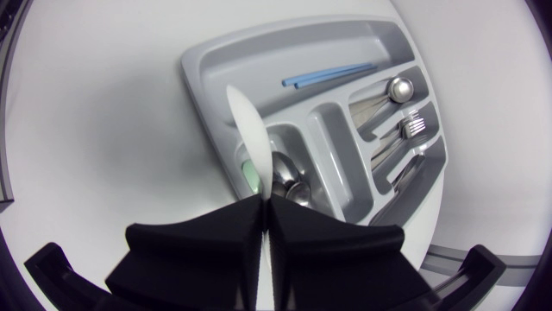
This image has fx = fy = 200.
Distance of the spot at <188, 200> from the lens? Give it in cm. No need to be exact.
I'd estimate 16 centimetres.
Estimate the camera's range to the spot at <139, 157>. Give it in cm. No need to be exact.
Approximately 15 centimetres.
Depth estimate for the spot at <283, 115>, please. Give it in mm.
Close to 159 millimetres.
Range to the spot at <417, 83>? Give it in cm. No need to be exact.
It's 26 centimetres away.
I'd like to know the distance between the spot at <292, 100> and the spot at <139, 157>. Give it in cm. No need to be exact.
Roughly 16 centimetres in a straight line.
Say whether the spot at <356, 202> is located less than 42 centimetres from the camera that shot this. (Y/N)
Y.
